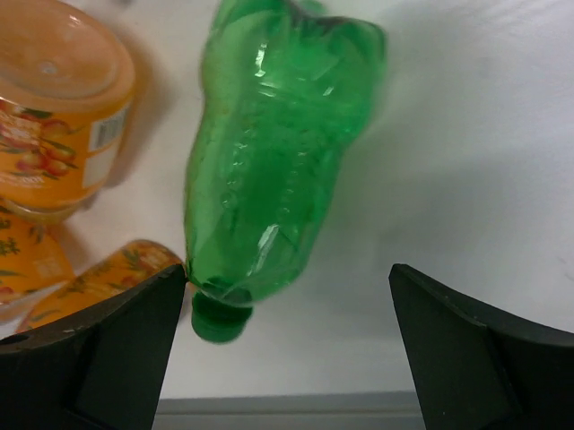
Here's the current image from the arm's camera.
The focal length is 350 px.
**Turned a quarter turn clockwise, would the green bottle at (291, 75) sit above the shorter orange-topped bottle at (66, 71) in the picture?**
no

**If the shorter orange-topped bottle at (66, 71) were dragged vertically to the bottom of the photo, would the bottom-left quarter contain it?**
yes

